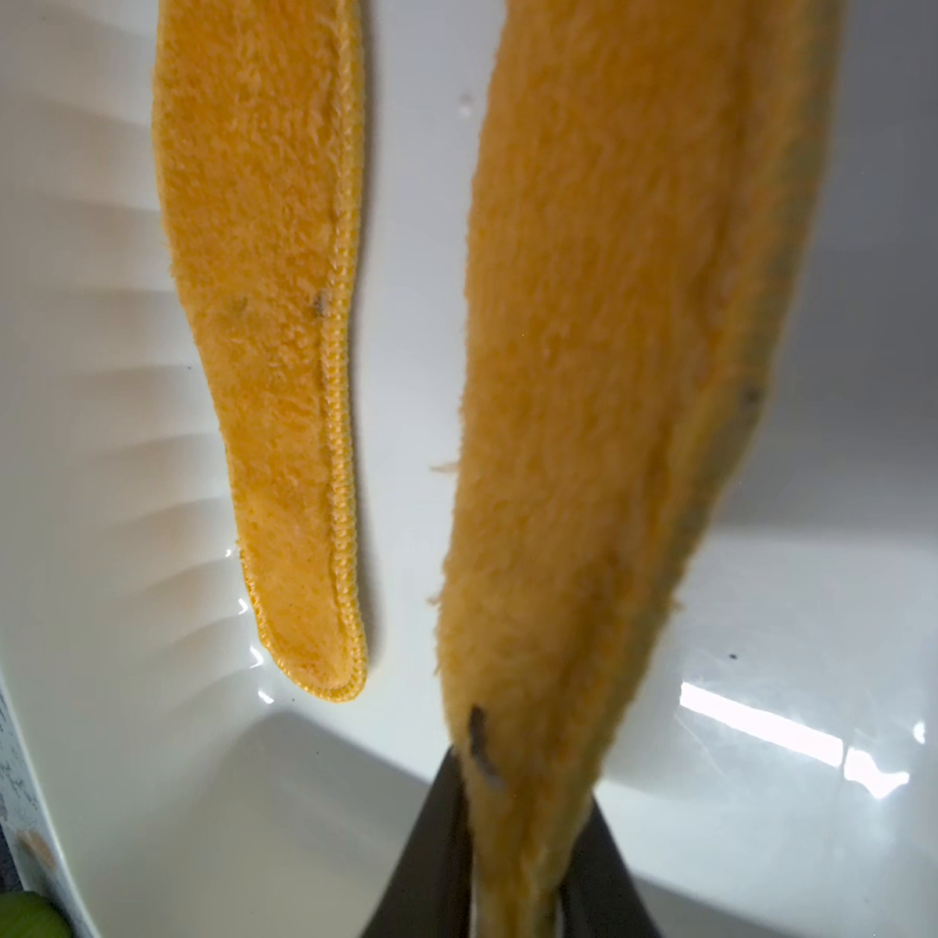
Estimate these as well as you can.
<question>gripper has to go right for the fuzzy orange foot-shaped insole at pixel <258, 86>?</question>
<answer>No</answer>
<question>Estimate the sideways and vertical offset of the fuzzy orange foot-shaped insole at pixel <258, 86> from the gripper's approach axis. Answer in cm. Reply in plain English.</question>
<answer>Aligning the claw with the fuzzy orange foot-shaped insole at pixel <258, 86> in the gripper frame takes 6.1 centimeters left and 11.0 centimeters up.</answer>
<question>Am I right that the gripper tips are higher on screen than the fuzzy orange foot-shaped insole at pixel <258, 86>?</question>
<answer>No.</answer>
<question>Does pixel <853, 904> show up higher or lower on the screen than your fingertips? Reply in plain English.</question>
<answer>In the photo, pixel <853, 904> appears lower than the fingertips.</answer>
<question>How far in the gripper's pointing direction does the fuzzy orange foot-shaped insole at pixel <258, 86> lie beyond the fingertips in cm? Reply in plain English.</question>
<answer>Only counting the approach direction, the fuzzy orange foot-shaped insole at pixel <258, 86> is forward of the fingertip plane by 9.1 centimeters.</answer>
